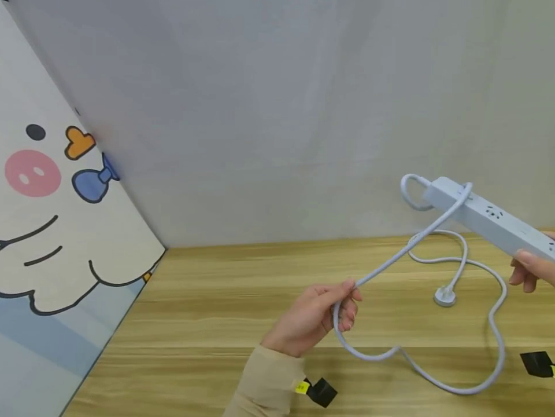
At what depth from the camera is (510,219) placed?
30.6cm

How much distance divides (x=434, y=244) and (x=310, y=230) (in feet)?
0.955

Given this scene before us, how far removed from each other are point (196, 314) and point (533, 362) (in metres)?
0.567

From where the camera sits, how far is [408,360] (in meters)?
0.450

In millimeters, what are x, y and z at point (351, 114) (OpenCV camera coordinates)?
(148, -205, 573)

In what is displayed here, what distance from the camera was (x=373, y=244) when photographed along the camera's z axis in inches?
26.38

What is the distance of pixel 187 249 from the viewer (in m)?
0.801

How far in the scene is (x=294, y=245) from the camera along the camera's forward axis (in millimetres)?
727

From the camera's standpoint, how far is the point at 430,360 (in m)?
0.454

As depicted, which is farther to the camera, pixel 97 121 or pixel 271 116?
pixel 97 121

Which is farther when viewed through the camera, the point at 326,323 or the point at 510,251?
the point at 326,323

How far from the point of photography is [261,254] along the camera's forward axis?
0.730 m

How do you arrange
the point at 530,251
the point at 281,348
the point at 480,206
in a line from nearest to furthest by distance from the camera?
1. the point at 530,251
2. the point at 480,206
3. the point at 281,348

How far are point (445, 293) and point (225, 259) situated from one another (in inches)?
19.42

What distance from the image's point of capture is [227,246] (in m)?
0.771

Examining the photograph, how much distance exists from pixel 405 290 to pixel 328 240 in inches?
8.26

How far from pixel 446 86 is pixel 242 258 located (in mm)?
590

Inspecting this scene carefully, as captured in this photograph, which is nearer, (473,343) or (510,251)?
(510,251)

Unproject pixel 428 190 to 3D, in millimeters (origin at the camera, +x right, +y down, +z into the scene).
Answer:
(184, -24, 344)

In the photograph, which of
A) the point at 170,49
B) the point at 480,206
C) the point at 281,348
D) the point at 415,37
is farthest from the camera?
the point at 170,49

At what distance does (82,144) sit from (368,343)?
68.7 centimetres

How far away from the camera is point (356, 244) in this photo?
2.229 ft

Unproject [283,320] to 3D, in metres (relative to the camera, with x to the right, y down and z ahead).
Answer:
(0.008, 0.160, 0.381)
